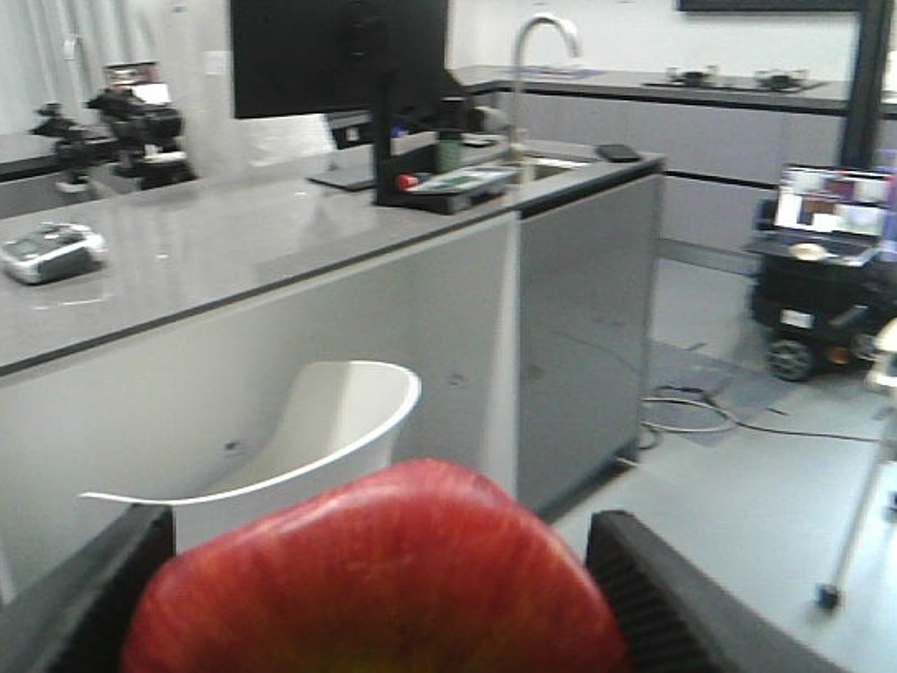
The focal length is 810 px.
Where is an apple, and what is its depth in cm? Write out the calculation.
Pixel: (379, 626)
Endpoints: (132, 621), (613, 621)
Apparent span = 613 - 132 = 481 px
Real span ~ 5.7 cm
Distance = focal length * real span / apparent span = 810 * 5.7 / 481 = 9.6 cm
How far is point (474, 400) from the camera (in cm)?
200.1
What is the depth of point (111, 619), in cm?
9.2
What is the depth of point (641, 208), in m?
2.09
